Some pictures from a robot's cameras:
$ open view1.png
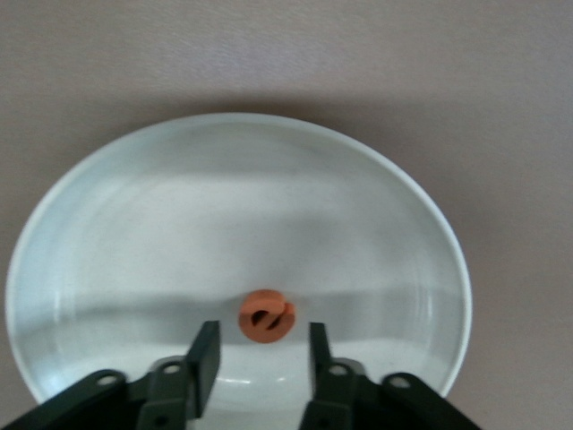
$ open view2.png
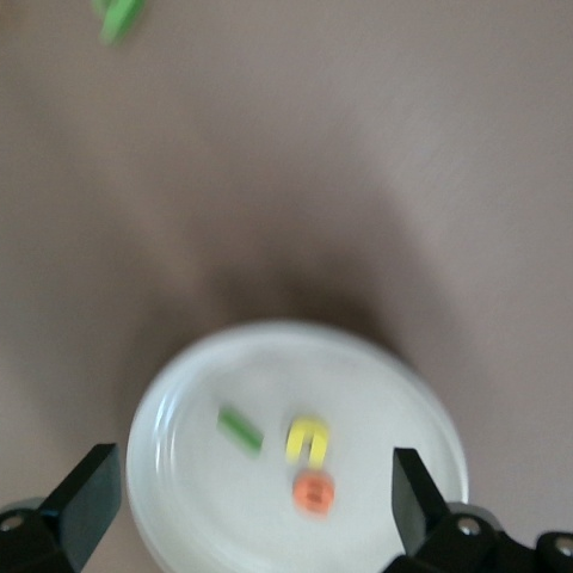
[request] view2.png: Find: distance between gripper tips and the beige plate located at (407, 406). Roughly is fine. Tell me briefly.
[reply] The beige plate located at (407, 406) is 13cm away.
